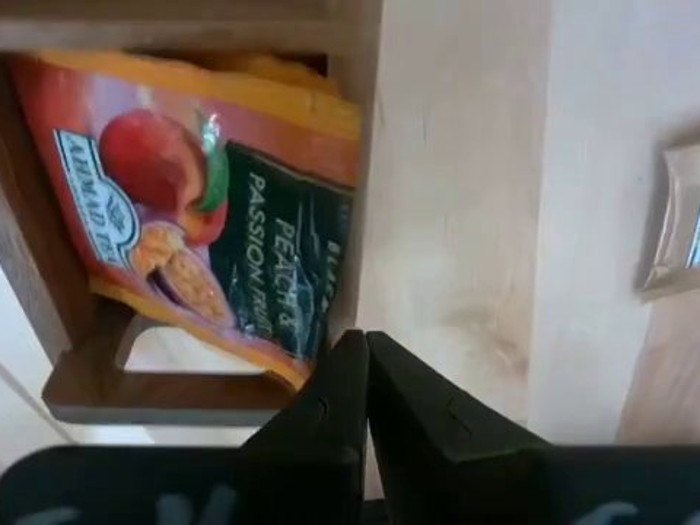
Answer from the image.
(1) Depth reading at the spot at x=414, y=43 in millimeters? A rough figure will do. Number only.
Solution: 118
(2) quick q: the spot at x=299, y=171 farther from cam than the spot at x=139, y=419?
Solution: No
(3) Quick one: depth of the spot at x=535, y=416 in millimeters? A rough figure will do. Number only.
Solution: 221
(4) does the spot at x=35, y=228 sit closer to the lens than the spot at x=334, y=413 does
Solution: No
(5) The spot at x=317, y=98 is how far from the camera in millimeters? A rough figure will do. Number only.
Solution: 78
